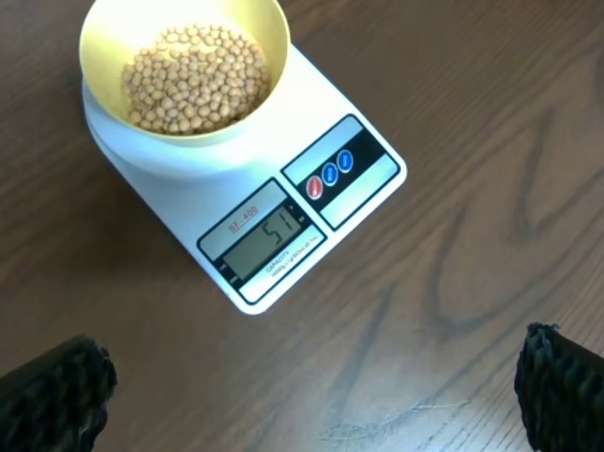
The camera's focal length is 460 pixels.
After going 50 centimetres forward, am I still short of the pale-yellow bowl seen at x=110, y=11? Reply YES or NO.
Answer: NO
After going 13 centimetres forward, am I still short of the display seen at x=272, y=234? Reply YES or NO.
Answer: YES
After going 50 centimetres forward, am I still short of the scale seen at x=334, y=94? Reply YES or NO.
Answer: NO
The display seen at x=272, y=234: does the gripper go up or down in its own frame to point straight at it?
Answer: Down
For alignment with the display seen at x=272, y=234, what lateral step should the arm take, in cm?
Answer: 2.9 centimetres to the left
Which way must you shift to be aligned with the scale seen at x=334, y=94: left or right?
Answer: Right
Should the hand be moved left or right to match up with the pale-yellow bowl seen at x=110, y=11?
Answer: Left
